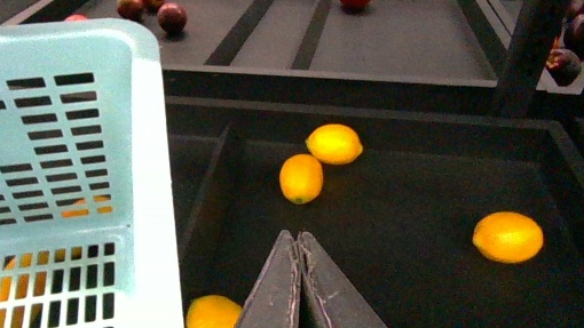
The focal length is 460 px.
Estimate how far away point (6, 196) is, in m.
0.361
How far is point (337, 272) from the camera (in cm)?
8.4
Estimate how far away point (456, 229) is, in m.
0.657
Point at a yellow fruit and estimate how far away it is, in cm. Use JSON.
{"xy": [507, 237], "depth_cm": 57.9}
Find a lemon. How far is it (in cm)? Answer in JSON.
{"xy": [334, 145], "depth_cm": 75.0}
